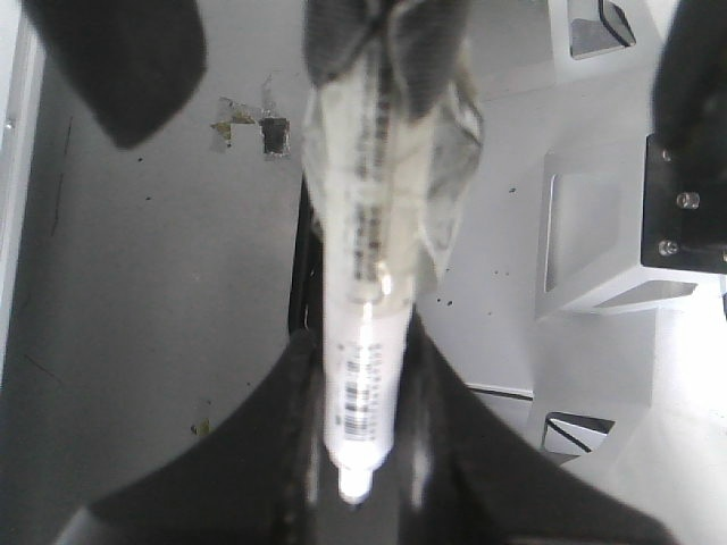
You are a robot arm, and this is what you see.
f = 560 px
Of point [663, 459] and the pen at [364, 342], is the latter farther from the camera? No.
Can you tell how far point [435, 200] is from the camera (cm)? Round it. 9 centimeters.
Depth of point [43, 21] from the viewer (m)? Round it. 0.07 meters.
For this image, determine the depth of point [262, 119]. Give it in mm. 989 millimeters.
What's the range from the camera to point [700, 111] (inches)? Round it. 5 inches.
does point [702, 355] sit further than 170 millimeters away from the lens Yes.
